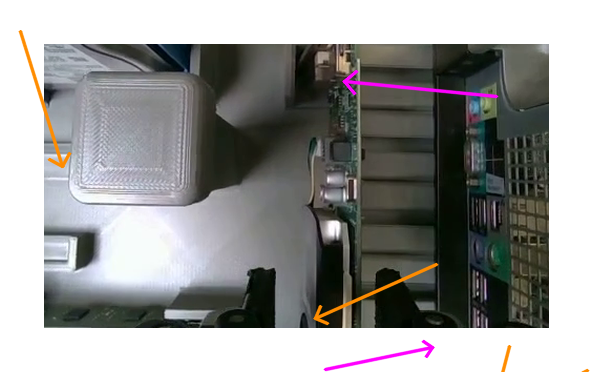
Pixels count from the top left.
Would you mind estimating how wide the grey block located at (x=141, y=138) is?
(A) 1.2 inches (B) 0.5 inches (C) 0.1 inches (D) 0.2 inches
A
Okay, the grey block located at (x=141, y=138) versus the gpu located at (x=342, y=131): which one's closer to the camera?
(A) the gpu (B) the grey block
B
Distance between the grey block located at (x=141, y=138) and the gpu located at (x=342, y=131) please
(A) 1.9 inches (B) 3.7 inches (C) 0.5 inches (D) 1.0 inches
B
